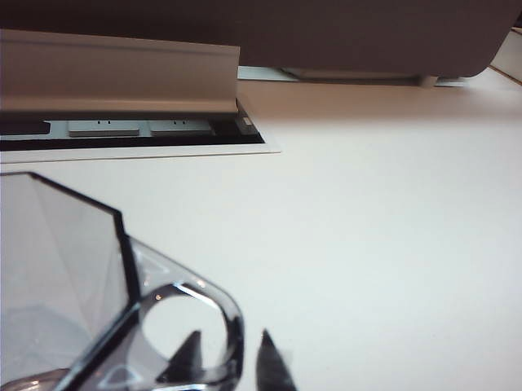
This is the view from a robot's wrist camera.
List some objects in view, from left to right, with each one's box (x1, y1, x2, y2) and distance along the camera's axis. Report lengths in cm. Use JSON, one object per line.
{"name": "dark desk partition", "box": [0, 0, 522, 77], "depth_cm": 51.5}
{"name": "white power socket", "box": [68, 120, 139, 137], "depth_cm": 32.3}

